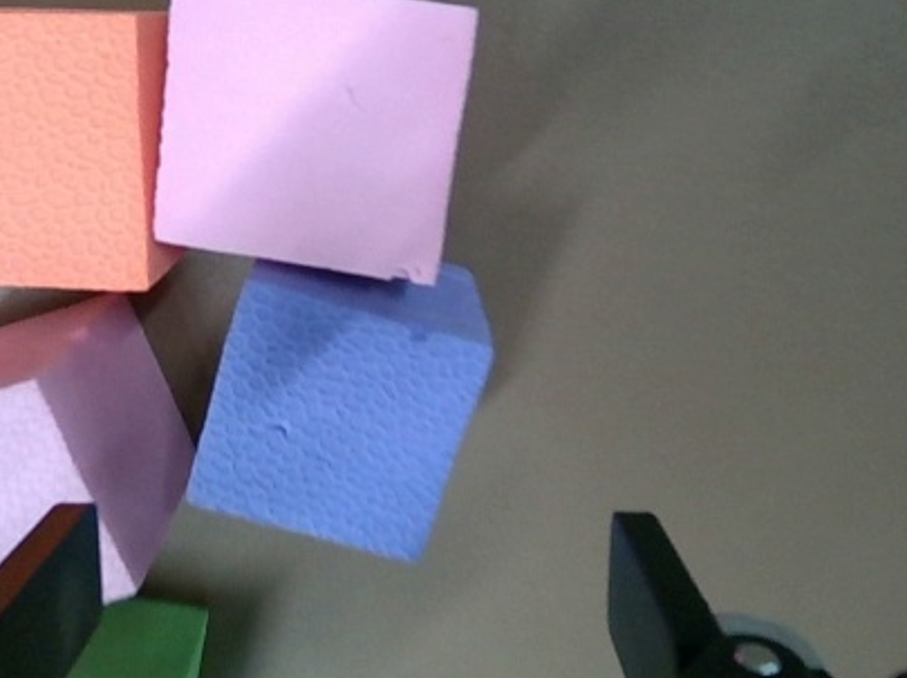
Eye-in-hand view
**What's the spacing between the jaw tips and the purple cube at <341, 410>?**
4.3 centimetres

